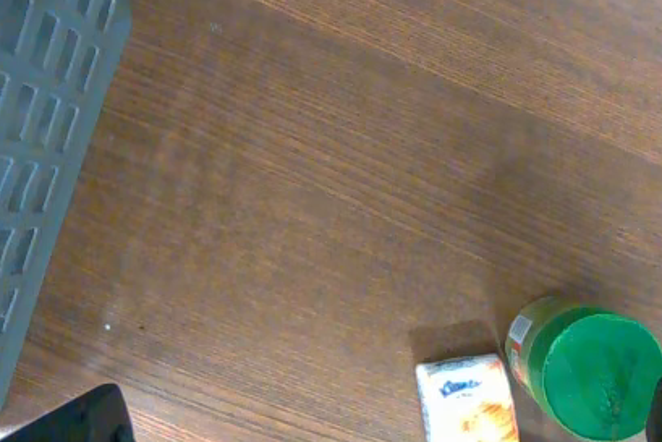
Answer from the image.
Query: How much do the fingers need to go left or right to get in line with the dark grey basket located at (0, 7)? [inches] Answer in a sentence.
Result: My estimate is 6.4 inches left.
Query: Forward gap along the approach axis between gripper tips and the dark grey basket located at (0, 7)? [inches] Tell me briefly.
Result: Roughly 6.5 inches.
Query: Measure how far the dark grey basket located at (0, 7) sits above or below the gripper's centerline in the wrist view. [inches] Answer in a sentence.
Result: Move 2.3 inches up.
